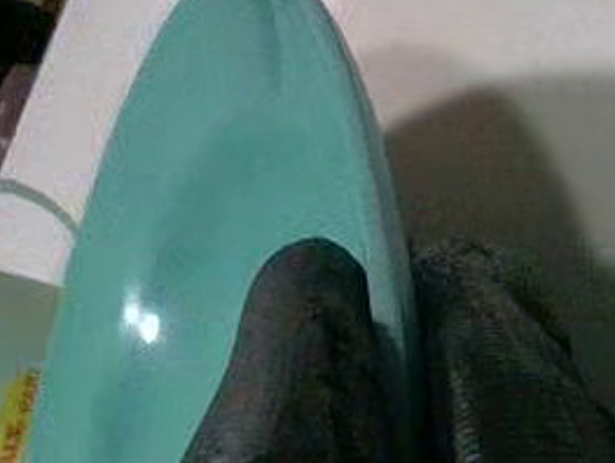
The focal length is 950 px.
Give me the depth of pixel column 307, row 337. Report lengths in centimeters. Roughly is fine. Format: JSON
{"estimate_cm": 7}
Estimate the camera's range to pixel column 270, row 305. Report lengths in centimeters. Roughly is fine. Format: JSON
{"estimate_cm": 8}
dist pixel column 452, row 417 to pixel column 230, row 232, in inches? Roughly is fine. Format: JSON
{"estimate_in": 5}
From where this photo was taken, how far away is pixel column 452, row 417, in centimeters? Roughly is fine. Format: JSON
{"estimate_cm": 7}
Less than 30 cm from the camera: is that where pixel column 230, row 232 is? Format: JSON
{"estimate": true}
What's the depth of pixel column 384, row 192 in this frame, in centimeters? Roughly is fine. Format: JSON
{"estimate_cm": 8}
